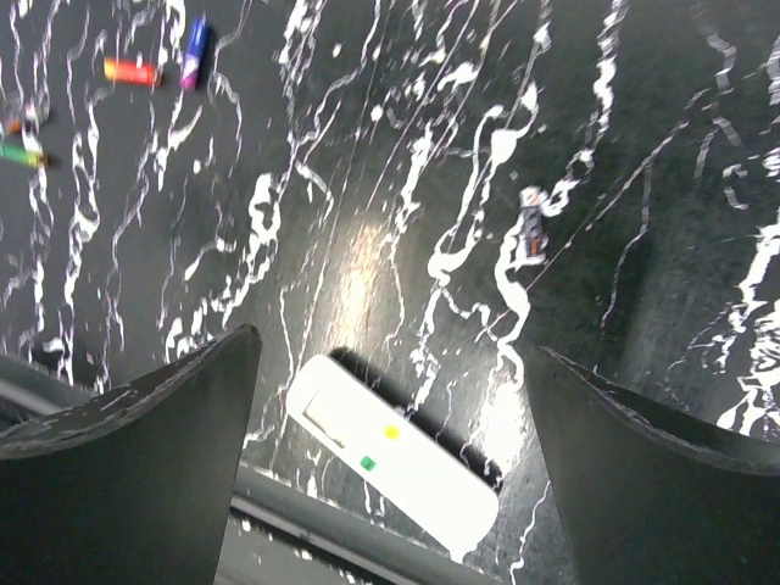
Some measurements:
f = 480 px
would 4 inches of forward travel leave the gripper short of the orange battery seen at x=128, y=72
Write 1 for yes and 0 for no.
1
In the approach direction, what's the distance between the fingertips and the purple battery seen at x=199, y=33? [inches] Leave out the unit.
10.2
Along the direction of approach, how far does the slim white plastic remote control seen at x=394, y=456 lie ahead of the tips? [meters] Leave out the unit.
0.030
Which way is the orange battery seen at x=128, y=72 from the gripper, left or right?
left
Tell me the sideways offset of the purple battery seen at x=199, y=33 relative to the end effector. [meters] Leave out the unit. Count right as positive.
-0.128
